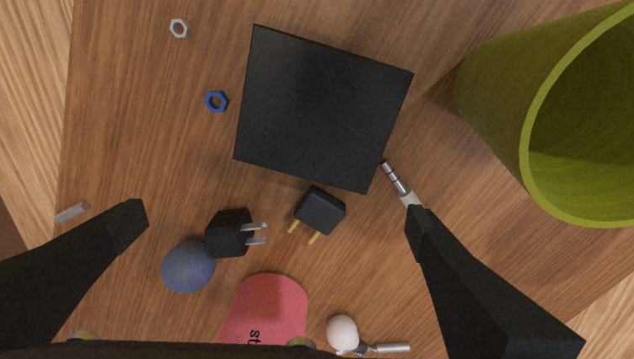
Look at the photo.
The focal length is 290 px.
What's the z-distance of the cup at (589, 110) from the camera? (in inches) 5.6
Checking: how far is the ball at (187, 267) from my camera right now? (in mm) 214
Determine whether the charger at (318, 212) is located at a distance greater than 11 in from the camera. no
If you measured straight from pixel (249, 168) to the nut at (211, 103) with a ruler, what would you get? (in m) 0.051
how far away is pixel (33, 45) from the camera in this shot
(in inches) 7.4
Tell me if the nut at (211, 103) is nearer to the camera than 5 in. no
